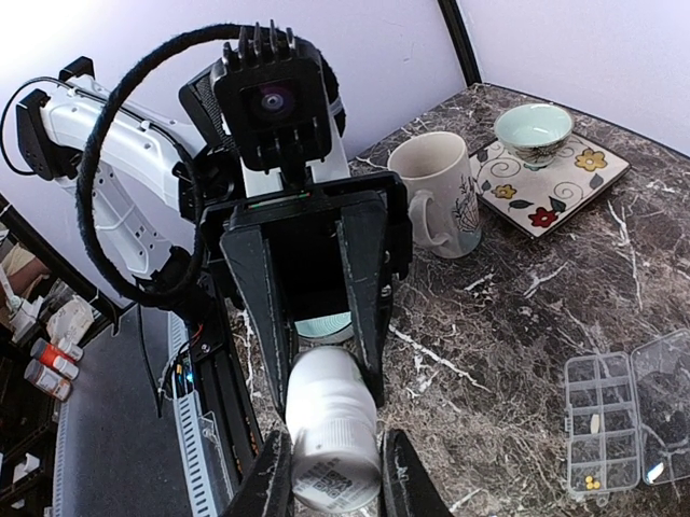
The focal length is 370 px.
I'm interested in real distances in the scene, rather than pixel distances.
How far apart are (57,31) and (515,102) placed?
2.834 feet

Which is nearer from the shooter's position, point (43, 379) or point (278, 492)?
point (278, 492)

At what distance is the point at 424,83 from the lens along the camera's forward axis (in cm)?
76.7

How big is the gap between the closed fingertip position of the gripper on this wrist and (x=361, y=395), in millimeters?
18

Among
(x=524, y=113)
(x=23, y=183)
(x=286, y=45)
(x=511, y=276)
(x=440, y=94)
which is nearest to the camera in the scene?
(x=286, y=45)

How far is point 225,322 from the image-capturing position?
56.7 cm

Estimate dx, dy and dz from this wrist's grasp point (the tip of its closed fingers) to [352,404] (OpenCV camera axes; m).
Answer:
(0.004, -0.011, 0.006)

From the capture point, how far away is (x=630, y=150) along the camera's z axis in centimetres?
42.0

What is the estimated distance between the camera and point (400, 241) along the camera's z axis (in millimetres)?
184

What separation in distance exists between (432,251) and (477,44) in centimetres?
56.5

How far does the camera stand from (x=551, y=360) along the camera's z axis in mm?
313

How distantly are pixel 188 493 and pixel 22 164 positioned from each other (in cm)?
63.5

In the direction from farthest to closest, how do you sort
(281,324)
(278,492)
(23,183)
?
(23,183) → (281,324) → (278,492)

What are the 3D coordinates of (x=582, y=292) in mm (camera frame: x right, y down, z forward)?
(269, 36, 339)

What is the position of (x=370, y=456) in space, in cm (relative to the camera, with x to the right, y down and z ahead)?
(0.9, 4.8, 8.2)

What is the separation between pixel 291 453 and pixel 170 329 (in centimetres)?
61.6

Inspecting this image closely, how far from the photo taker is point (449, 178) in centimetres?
36.1

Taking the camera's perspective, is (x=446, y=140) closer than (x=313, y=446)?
No

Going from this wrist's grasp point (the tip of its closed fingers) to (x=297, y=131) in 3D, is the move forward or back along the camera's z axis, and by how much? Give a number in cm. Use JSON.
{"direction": "forward", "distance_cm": 3.2}

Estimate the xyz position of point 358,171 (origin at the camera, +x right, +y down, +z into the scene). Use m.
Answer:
(0.045, -0.168, 0.694)

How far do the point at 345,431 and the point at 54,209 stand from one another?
0.76 meters

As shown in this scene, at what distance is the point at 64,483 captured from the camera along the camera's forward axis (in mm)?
470

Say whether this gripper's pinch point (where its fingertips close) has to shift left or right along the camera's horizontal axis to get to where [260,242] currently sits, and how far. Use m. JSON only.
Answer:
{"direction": "left", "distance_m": 0.031}

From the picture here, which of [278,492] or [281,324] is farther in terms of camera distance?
[281,324]

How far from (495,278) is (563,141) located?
211 millimetres

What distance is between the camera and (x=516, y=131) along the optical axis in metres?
0.48

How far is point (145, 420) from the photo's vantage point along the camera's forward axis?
19.43 inches
